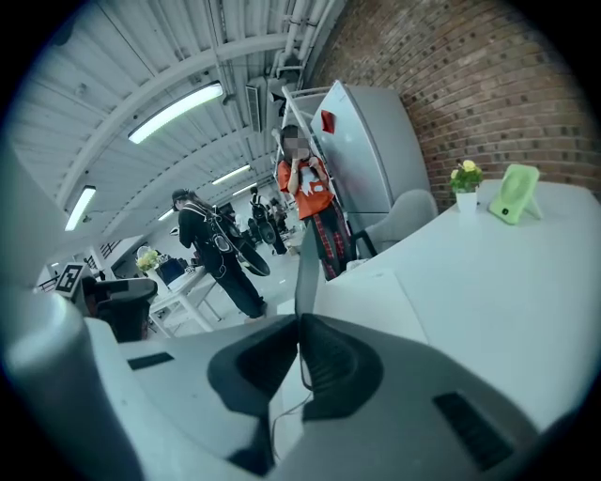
<question>distance camera the point at [306, 110]</question>
<answer>about 1.197 m</answer>
<question>distance camera the point at [366, 269]</question>
<answer>about 0.323 m</answer>
<question>distance camera the point at [246, 151]</question>
<answer>about 3.561 m</answer>
<question>distance camera the point at [196, 189]</question>
<answer>about 3.771 m</answer>
